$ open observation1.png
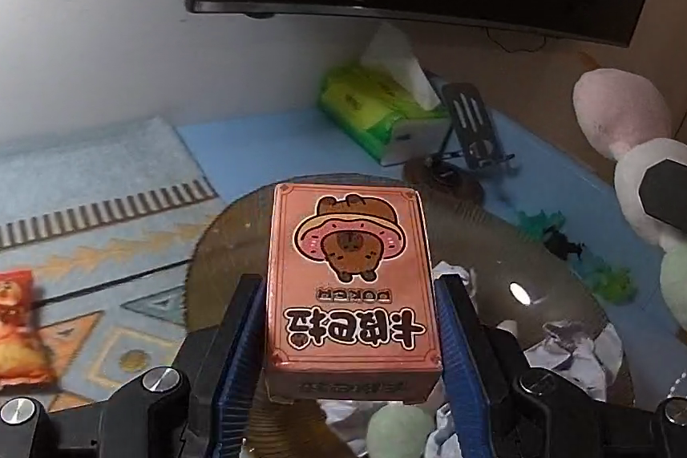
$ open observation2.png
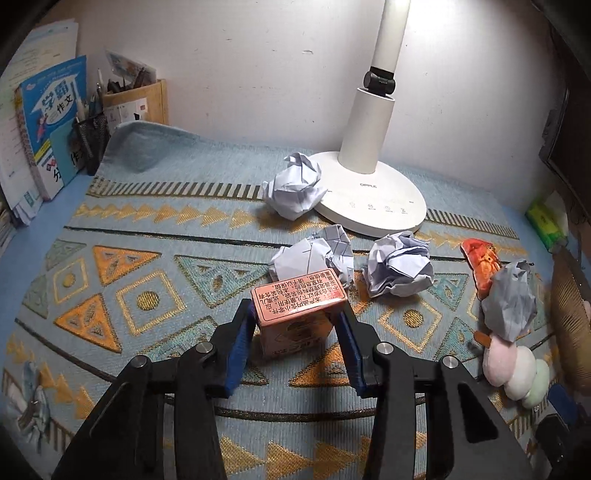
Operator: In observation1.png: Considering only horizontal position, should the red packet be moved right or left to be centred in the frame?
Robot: right
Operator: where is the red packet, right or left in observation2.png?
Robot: right
